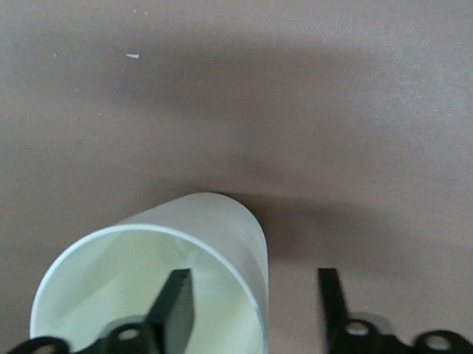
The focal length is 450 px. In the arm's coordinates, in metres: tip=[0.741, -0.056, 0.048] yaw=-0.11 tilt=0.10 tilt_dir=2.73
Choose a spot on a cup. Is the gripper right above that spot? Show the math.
Cup: at (214, 241)
Spot straight below the gripper: (262, 263)
Gap right in the picture ≈ -0.009 m
Gap up in the picture ≈ 0.026 m
Picture right, in the arm's axes = (cos(yaw), sin(yaw)) = (cos(-0.11), sin(-0.11)) = (0.994, -0.110)
Picture up, in the arm's axes = (-sin(yaw), cos(yaw)) = (0.110, 0.994)
Move = gap right × picture right + gap up × picture up = -0.009 × (0.994, -0.110) + 0.026 × (0.110, 0.994) = (-0.006, 0.027) m
Goal = tip + move = (0.741, -0.056) + (-0.006, 0.027) = (0.735, -0.029) m
Distance to move = √((-0.006)² + 0.027²) = 0.028 m
Lined up (within 0.02 m)? 0.028 ≥ 0.02, so no
